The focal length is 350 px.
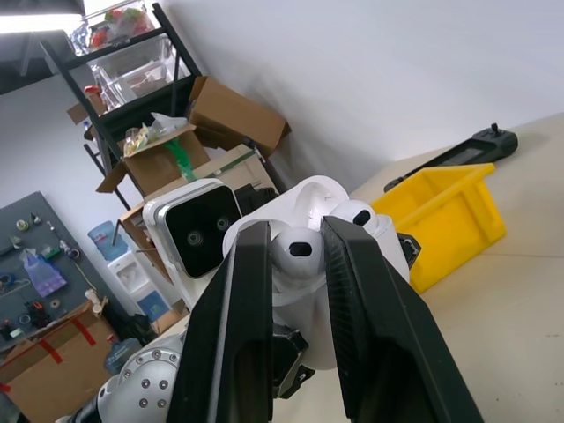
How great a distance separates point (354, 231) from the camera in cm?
8.5

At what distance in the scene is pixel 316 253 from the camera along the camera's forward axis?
0.09 meters

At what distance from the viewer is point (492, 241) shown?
0.36 m

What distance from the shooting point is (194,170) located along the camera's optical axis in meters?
1.08

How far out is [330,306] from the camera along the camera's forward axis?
0.08 meters

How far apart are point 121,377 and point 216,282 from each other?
20.1cm

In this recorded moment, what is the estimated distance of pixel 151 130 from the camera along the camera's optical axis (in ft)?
3.35

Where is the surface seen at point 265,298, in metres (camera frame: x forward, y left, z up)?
(0.065, 0.002, -0.016)

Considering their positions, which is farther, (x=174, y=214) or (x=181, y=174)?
(x=181, y=174)

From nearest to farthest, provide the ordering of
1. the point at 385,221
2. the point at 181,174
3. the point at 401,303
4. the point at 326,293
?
the point at 401,303 < the point at 326,293 < the point at 385,221 < the point at 181,174

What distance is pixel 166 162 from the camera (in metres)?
1.06

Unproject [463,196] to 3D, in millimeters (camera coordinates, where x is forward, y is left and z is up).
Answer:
(348, -189, 14)

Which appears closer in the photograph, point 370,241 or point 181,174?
point 370,241

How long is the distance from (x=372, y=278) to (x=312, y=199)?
9.6cm

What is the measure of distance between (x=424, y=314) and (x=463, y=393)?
14 mm

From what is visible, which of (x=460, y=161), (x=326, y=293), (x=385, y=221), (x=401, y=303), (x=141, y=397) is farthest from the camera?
(x=460, y=161)

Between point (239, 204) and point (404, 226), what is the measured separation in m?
0.21

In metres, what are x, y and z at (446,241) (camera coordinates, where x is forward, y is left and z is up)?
(0.352, -0.173, -0.032)

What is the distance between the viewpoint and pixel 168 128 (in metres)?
1.03

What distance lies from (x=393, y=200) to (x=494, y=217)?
0.439 feet

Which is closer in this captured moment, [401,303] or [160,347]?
[401,303]

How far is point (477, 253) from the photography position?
36.1 centimetres

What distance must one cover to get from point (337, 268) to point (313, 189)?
8.6 cm
